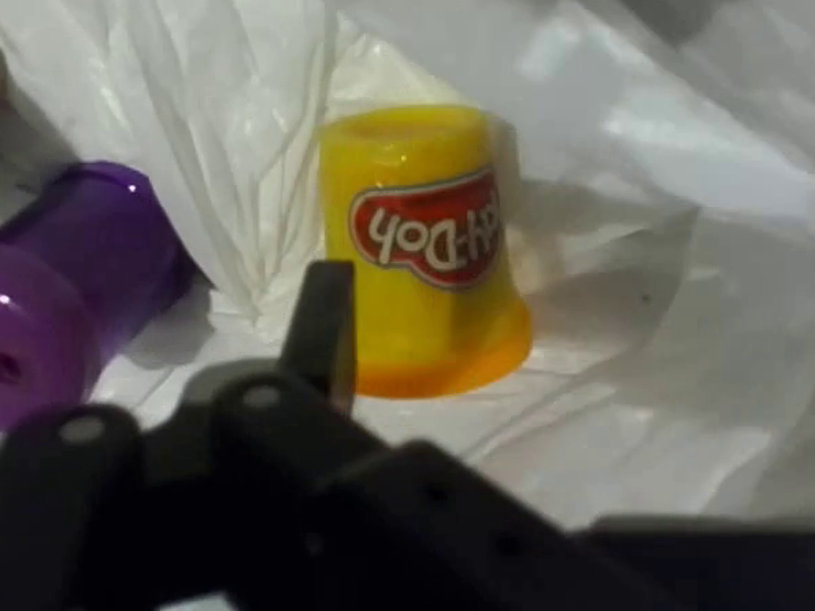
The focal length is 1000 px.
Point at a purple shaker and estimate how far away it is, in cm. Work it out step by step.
Location: (34, 300)
Edges: (0, 229), (102, 372)
Apparent size = √((102 - 0)² + (372 - 229)²) = 176 px
True size ≈ 4.1 cm
Distance = focal length × true size / apparent size = 1000 × 4.1 / 176 = 23.3 cm
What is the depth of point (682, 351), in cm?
23.5
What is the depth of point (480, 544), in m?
0.085
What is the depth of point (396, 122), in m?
0.212
